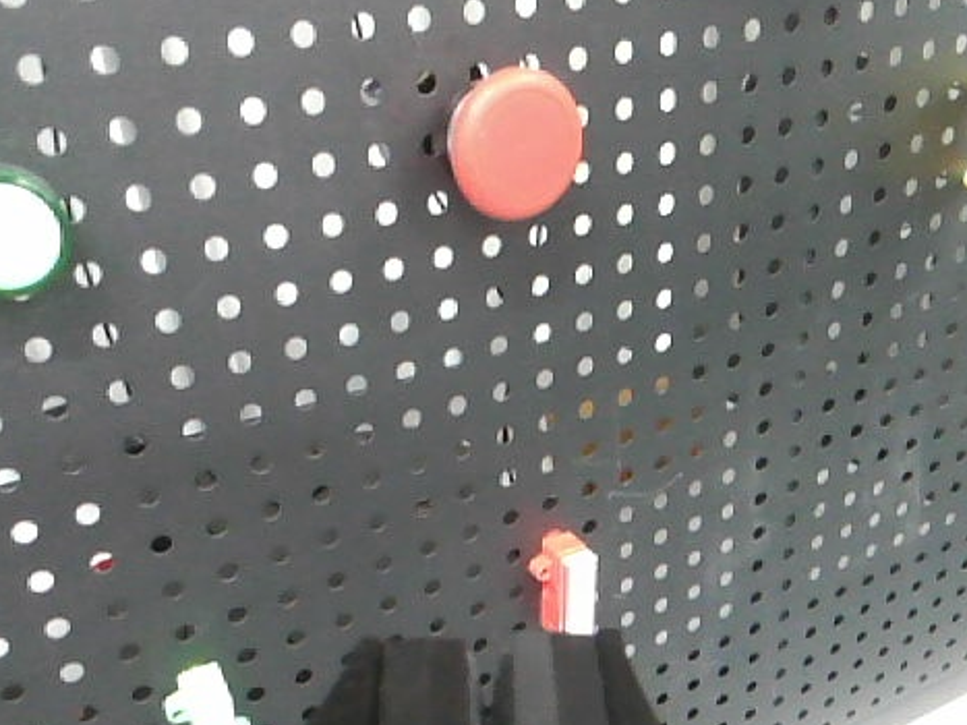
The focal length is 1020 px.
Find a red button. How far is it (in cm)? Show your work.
Position in the image: (516, 127)
Edges: (516, 67), (516, 218)
Size in the image = 218 - 67 = 151 px
Physical size ≈ 3.8 cm
Depth = focal length × physical size / size in the image = 1020 × 3.8 / 151 = 25.7 cm
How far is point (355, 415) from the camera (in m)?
0.301
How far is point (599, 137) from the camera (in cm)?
30.5
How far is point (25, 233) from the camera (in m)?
0.233
